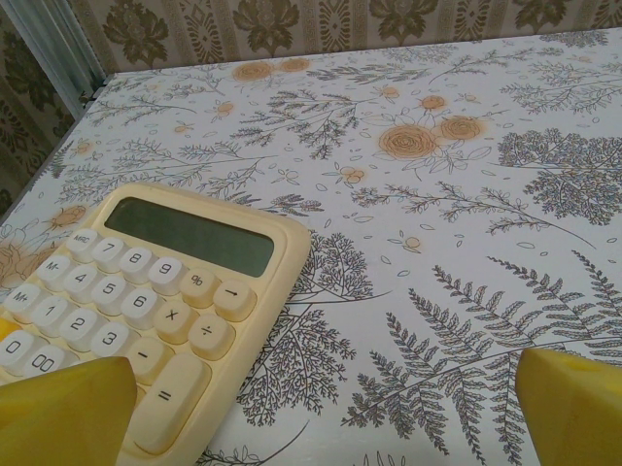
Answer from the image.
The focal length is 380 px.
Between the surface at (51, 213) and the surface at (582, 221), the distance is 0.330 meters.
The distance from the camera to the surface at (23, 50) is 0.371 meters.
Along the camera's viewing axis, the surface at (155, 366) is 0.148 meters out.
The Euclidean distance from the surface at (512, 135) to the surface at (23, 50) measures 0.453 meters.
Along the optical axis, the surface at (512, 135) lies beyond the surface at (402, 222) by 0.044 meters.
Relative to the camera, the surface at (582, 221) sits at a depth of 0.207 meters.
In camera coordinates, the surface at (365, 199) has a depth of 0.234 meters.
